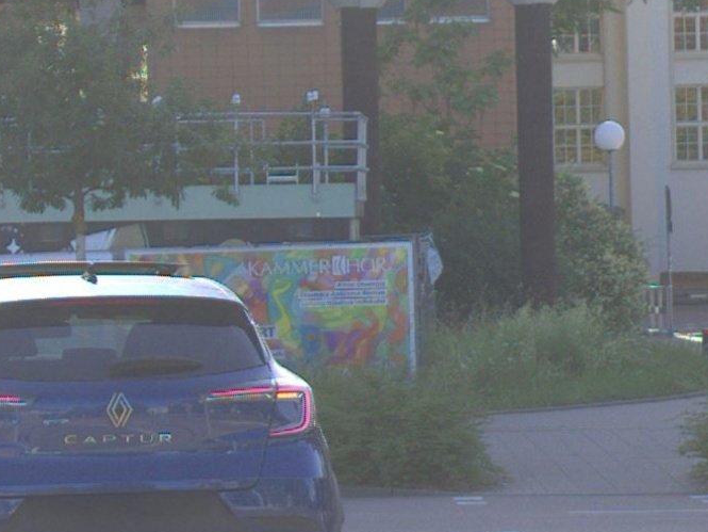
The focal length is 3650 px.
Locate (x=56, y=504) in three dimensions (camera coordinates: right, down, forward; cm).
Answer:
(-105, 84, 1294)

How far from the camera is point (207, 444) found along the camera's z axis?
13.1 metres

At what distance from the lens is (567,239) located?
5017 cm

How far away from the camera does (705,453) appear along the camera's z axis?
35.1m

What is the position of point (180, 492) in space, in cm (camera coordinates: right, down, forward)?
(-62, 80, 1300)

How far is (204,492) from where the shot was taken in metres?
13.0

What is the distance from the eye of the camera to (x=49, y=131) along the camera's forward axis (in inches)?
1333

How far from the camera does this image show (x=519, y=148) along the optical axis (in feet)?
197

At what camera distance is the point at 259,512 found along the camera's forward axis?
13.0 m

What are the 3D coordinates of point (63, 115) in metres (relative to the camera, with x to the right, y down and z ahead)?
(-2.65, -1.36, 33.39)

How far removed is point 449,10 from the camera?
59.1 metres

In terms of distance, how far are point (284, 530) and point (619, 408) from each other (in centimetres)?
2782

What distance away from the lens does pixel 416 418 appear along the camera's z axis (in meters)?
32.7
